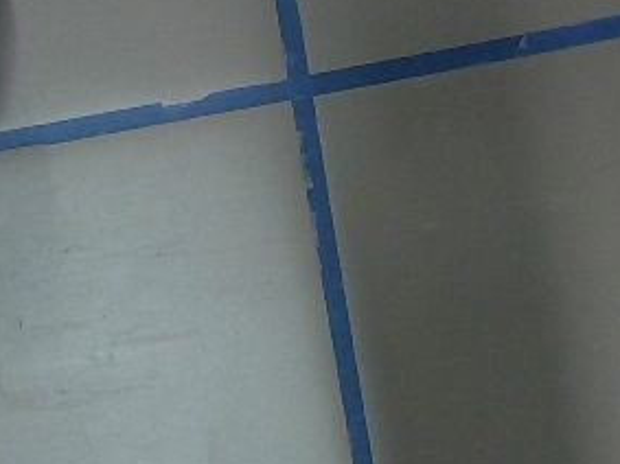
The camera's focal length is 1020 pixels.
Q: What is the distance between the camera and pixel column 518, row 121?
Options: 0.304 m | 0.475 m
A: 0.475 m
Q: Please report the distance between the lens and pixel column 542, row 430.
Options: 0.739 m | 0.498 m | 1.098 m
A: 0.498 m
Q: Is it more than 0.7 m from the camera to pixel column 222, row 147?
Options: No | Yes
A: No
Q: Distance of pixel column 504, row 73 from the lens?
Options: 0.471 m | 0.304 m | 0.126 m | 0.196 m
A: 0.471 m
